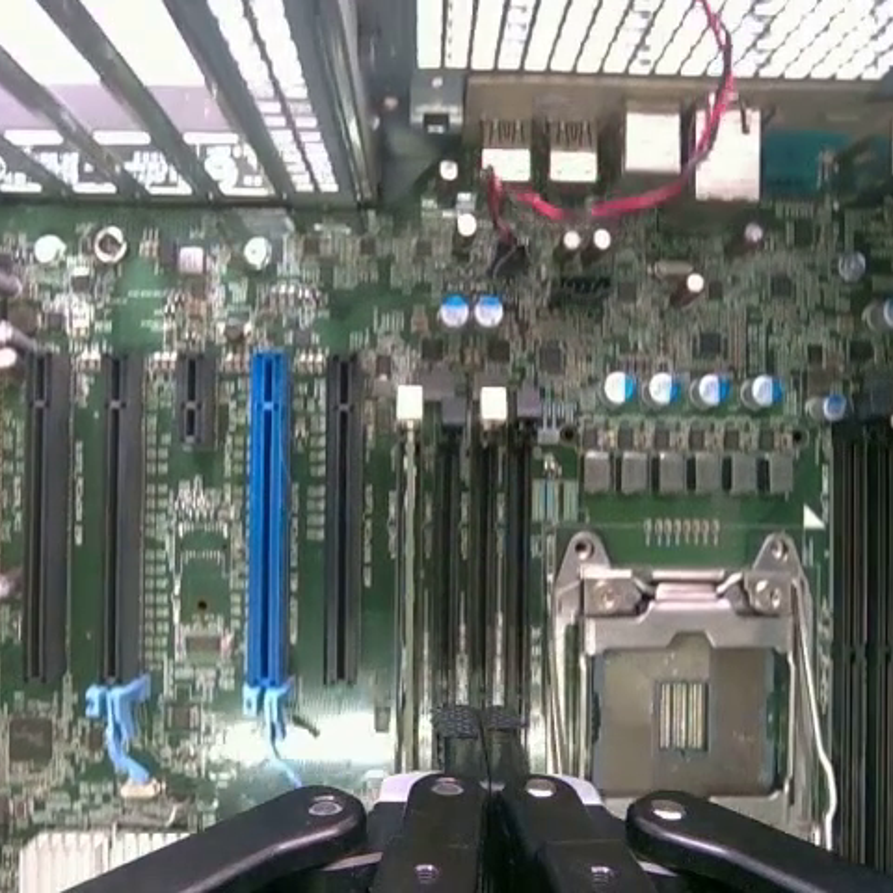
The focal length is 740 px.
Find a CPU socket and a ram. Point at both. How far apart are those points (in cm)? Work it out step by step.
CPU socket: pixel (676, 700), depth ≈ 20.7 cm
Ram: pixel (410, 575), depth ≈ 20.7 cm
Offset across the image ≈ 8.4 cm
Depth offset = 20.7 - 20.7 = 0.0 cm
Total distance = sqrt(offset across the image^2 + depth offset^2) = sqrt(8.4^2 + 0.0^2) = 8.4 cm
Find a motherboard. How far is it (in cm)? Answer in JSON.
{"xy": [201, 557], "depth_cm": 20.8}
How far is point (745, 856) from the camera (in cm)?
8.2
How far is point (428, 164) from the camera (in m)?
0.209
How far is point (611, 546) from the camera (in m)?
0.211
